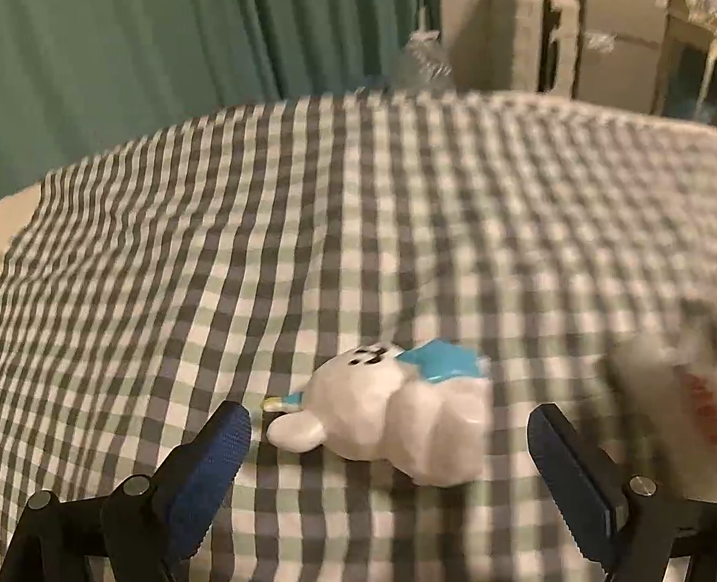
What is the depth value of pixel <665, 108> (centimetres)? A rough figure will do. Pixel <665, 108> sits about 129 centimetres away.
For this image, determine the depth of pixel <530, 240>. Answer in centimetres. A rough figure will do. 18 centimetres.
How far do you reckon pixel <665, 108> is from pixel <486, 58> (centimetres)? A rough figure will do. Best guess: 97 centimetres.
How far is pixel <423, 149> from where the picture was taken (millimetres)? Roughly 226 millimetres from the viewpoint.
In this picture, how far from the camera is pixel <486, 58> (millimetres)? Depth: 1465 millimetres.
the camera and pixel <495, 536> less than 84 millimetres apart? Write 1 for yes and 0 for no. 0
